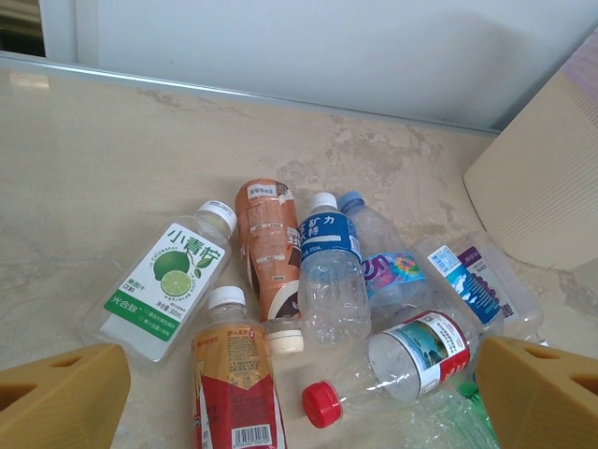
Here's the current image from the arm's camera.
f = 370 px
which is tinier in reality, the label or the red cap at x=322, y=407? the red cap
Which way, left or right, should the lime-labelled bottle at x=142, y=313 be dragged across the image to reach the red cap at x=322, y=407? right
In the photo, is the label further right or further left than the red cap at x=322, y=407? left
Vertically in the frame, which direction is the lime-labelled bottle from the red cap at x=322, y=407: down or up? up
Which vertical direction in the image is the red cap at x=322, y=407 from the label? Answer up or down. down
